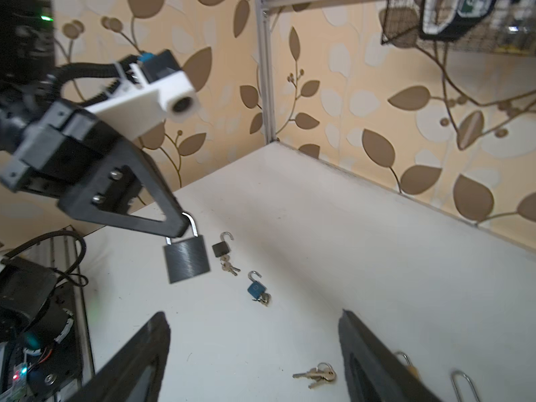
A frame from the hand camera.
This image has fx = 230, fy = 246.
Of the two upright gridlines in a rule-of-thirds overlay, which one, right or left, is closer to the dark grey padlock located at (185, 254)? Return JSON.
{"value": "left"}
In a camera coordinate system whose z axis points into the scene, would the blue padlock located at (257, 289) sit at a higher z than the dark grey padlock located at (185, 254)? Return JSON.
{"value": "yes"}
